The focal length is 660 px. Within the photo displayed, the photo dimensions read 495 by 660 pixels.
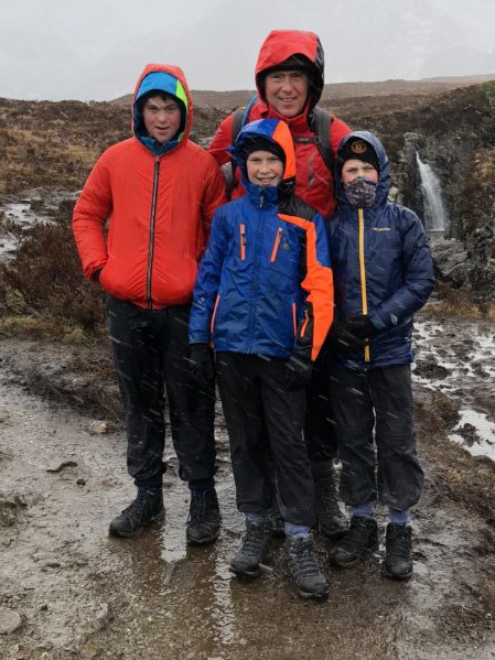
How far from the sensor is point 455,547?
4.97 metres

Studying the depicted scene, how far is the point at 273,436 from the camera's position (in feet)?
14.0

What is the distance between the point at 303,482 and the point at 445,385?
21.5 feet

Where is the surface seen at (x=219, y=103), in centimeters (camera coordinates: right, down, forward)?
(-189, -1628, 4833)

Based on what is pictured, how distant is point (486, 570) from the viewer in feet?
15.4

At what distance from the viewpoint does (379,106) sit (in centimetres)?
3696

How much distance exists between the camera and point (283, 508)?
4374 mm

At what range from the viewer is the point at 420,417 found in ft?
27.2

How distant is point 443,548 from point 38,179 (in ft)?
69.2

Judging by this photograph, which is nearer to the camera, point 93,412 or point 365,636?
point 365,636

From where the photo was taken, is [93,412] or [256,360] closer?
[256,360]

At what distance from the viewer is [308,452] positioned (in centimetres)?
481

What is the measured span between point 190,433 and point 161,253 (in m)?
1.27

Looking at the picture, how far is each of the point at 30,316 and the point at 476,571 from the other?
7283 mm

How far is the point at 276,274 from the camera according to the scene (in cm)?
401

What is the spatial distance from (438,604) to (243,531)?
1540 millimetres

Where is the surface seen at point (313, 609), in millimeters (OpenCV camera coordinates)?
(420, 1770, 4127)

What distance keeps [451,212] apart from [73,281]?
20.0m

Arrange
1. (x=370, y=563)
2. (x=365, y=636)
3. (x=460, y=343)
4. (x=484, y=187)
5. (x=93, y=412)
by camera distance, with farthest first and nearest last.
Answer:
(x=484, y=187) → (x=460, y=343) → (x=93, y=412) → (x=370, y=563) → (x=365, y=636)

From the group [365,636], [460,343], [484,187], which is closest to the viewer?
[365,636]

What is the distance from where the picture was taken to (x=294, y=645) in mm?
3806

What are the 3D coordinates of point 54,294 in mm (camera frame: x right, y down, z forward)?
(-2817, -515, 10105)

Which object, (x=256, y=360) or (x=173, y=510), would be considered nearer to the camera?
(x=256, y=360)
